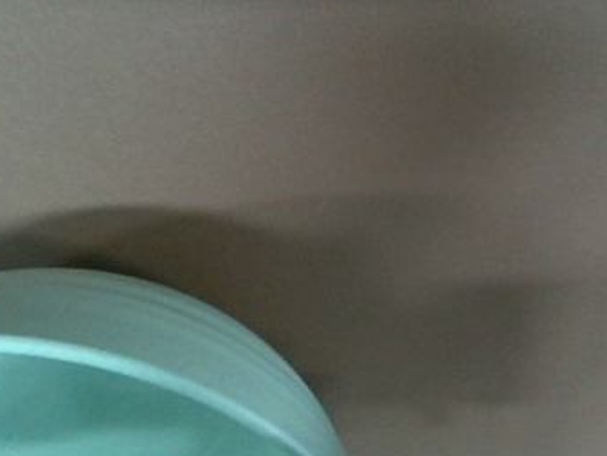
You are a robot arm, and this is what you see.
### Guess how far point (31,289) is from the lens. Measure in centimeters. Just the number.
13.2

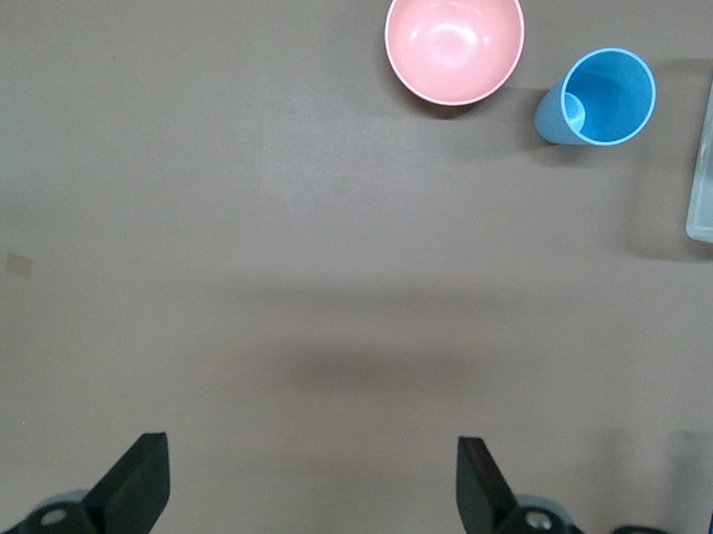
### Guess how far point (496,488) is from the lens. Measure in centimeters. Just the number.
11.8

